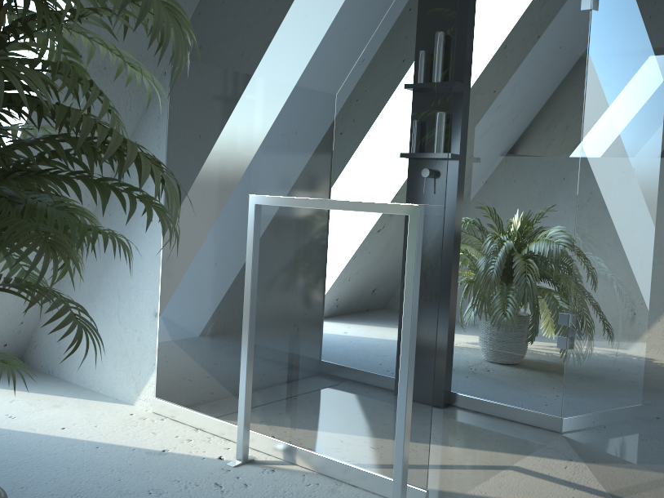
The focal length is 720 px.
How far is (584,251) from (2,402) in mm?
2294

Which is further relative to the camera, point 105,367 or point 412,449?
point 105,367

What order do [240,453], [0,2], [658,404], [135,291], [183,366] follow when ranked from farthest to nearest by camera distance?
[135,291] > [183,366] > [240,453] > [658,404] > [0,2]

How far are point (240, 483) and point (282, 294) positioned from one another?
0.60 m

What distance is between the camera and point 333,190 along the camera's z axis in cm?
224

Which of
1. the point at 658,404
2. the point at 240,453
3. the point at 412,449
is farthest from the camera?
the point at 240,453

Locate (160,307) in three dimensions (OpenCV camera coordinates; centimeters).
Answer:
(-66, 22, 278)

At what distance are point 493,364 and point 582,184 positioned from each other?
827mm

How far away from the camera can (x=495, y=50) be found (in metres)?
2.97

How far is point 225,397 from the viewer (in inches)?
101

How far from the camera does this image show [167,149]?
8.97ft

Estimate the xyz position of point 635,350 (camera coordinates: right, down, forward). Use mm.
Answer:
(873, 292, 2085)

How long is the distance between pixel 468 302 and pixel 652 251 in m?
1.15

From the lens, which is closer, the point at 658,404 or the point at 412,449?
the point at 658,404

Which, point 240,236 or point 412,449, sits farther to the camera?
point 240,236

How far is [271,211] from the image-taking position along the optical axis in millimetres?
2404

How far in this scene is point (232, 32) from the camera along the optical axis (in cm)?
251

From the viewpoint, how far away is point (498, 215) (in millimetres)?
2979

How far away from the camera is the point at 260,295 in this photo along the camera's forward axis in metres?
2.44

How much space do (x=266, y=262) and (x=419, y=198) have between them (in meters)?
0.63

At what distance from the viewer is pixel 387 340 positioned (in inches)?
83.6

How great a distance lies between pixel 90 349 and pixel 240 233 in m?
1.02

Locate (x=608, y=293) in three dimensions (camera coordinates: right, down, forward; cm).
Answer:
(90, 14, 235)
